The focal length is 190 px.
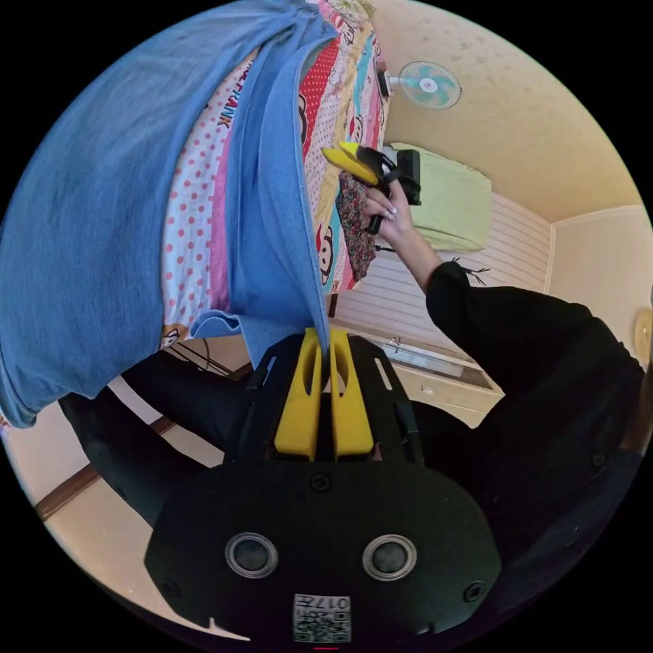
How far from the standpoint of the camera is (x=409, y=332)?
2.65 meters

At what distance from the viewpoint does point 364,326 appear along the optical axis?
289.6 cm

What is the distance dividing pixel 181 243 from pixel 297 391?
23.9cm

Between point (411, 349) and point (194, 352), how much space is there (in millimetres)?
2084

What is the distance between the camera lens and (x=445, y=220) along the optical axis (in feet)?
5.39

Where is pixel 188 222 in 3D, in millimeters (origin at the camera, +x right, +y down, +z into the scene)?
(-179, -141, 177)

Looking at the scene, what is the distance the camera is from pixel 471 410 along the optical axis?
131.6 centimetres

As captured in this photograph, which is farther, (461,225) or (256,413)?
(461,225)

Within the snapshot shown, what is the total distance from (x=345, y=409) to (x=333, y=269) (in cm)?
73.3

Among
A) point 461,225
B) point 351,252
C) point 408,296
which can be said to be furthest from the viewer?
point 408,296

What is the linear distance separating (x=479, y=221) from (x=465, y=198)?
11.99 inches

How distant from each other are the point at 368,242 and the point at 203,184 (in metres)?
0.94

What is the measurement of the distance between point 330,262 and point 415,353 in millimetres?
1837

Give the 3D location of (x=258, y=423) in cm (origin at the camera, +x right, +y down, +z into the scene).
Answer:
(-2.8, 3.5, 6.7)

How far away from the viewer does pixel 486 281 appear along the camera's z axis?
1.96 metres

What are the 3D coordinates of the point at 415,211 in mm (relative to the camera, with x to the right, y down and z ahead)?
(907, -1297, 1668)

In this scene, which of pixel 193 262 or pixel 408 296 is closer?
pixel 193 262

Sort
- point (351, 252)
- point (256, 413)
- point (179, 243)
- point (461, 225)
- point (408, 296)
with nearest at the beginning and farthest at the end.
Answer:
1. point (256, 413)
2. point (179, 243)
3. point (351, 252)
4. point (461, 225)
5. point (408, 296)

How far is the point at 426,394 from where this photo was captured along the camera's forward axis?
1.58m

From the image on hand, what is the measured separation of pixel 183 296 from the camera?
20.4cm

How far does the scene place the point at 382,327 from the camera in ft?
9.15

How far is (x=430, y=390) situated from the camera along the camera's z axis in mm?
1639

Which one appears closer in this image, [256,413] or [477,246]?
[256,413]
